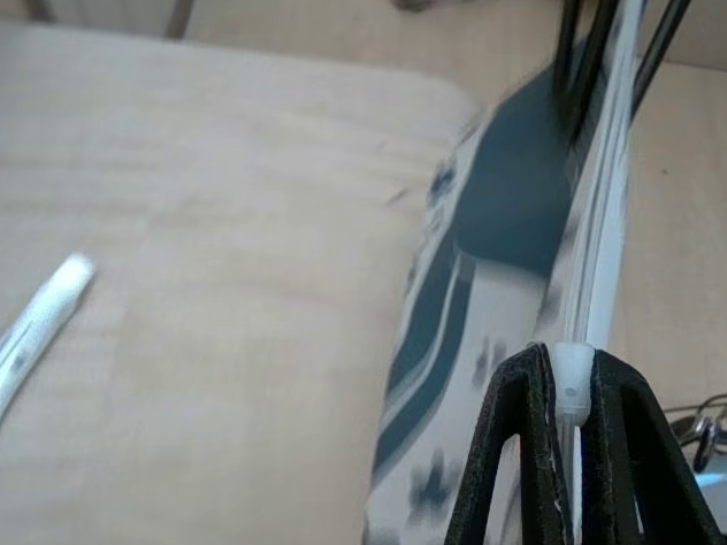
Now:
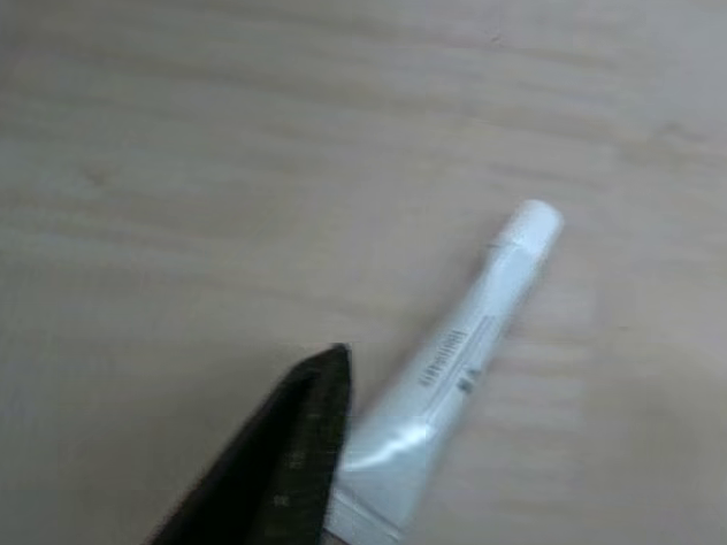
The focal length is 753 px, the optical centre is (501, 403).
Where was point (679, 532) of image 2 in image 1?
[164, 436]
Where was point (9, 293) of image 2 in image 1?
out of view
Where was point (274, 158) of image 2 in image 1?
out of view
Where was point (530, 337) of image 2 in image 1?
[80, 336]
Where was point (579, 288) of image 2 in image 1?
[115, 305]
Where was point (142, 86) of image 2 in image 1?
out of view
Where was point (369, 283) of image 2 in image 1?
out of view
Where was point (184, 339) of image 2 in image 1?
out of view
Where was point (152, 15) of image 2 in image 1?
out of view
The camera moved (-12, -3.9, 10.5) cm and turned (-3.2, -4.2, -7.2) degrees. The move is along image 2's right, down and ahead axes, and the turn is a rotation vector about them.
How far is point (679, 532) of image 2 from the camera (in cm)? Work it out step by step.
In image 1: (164, 436)
Lens distortion: small
Without the rotation = (164, 436) rotated by (3.2, 4.2, 7.2) degrees = (229, 356)
Disparity in x = 229 - 679 = -450 px
Pixels from centre = 229 - 501 = -272 px
Depth = (focal length × move right - pixels from centre × move ahead) / disparity = (753 × (-12) - (-272) × 10.5) / (-450) = (-9036 - (-2856)) / (-450) = -6180 / (-450) = 13.7 cm
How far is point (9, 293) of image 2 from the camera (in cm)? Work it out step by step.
In image 1: out of view, so can't triangulate
Depth ≈ 13.4 cm
